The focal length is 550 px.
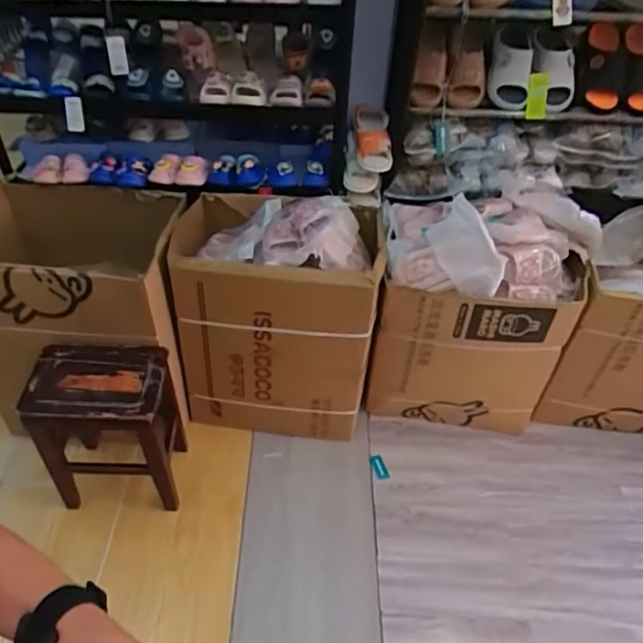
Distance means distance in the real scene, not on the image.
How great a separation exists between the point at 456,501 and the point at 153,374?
1.107 m

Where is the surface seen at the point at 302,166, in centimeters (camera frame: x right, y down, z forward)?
(-7.5, -54.3, 202.0)

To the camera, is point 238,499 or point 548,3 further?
point 238,499

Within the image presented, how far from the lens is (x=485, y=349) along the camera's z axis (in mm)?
1807

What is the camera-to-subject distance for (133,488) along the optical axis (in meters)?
1.789

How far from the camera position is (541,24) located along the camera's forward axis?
167.1 cm

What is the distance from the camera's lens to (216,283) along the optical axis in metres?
1.608

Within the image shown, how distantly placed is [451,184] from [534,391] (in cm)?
75.6

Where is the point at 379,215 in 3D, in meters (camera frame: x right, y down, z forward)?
(0.183, -0.340, 1.860)

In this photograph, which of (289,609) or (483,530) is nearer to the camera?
(289,609)

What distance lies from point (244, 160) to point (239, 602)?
1432mm

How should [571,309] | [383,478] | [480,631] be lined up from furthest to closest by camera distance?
[383,478] > [571,309] > [480,631]

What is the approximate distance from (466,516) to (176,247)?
4.343ft

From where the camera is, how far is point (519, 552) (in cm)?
177.5

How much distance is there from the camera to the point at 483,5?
1616 millimetres

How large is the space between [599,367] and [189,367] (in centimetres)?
138.6

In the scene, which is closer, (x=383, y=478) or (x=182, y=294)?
(x=182, y=294)

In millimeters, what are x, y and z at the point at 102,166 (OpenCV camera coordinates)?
(-739, -517, 1861)

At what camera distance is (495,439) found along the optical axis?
2.047 m

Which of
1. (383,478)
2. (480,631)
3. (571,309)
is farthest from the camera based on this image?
(383,478)

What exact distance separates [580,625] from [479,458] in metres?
0.587

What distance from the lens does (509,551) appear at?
177.6 cm

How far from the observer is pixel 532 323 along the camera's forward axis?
171.2 cm
